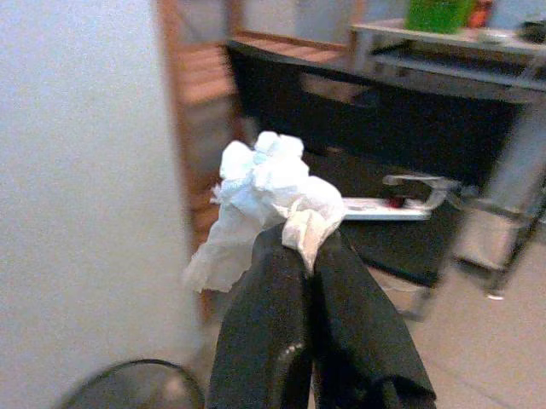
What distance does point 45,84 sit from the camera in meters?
0.377

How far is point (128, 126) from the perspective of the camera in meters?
0.476

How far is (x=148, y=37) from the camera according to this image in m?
0.449

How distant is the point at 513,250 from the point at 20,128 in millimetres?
1133

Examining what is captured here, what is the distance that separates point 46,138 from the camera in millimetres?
401

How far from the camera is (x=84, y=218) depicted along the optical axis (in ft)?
1.571

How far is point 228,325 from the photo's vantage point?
63mm

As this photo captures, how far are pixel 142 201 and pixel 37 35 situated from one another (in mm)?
256

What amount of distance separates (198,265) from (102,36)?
0.395m

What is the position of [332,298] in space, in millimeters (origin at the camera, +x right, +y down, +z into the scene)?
(10, 17, 63)

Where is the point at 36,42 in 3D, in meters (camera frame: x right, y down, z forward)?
(-0.243, -0.165, 0.355)

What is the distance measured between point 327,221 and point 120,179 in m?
0.479

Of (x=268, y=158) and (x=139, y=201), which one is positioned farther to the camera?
(x=139, y=201)

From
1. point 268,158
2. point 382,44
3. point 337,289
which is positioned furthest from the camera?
point 382,44

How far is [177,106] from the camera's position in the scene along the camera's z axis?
0.534m

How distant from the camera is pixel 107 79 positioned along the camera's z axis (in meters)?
0.429

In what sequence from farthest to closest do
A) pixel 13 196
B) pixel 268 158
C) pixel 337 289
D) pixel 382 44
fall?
pixel 382 44 > pixel 13 196 > pixel 268 158 > pixel 337 289

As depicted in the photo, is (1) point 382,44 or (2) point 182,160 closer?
(2) point 182,160

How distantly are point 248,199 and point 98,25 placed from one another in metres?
0.405

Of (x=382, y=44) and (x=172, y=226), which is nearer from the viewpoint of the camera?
(x=172, y=226)

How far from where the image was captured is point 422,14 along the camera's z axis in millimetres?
874

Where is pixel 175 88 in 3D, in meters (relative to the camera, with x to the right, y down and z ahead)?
(-0.148, -0.172, 0.519)

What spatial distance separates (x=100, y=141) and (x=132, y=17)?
0.158 m
